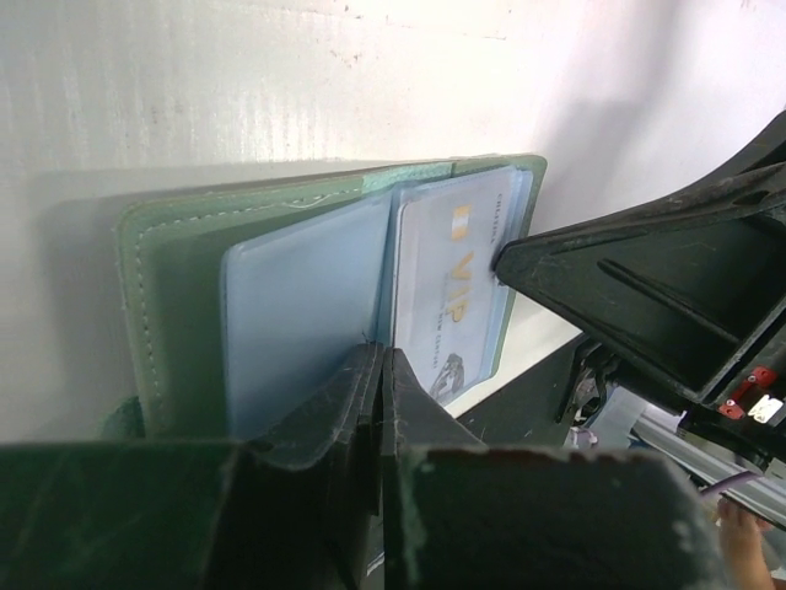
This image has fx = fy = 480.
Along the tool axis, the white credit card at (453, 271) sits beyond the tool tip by 29 mm.
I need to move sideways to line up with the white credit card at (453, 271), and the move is 23 mm to the right.
